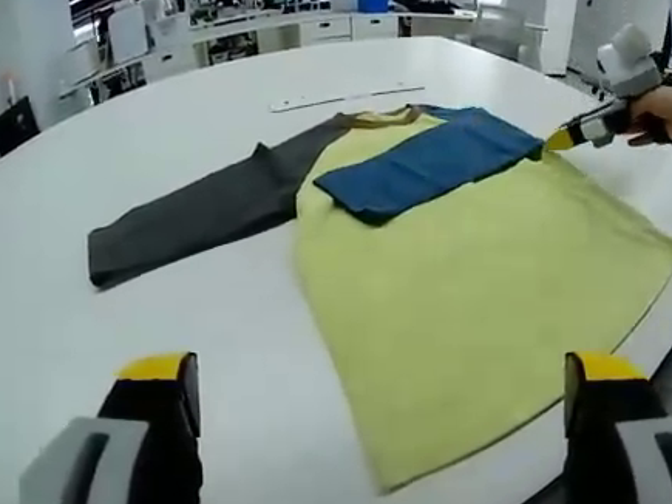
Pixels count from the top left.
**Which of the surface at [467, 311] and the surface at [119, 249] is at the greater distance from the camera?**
The surface at [119, 249].

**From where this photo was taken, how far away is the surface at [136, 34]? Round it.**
Around 155 centimeters.

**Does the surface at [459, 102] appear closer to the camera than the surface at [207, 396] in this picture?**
No.

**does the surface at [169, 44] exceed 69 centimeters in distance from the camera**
Yes.

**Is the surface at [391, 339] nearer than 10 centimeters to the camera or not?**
No.

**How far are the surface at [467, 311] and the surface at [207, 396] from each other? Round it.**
Around 18 centimeters.

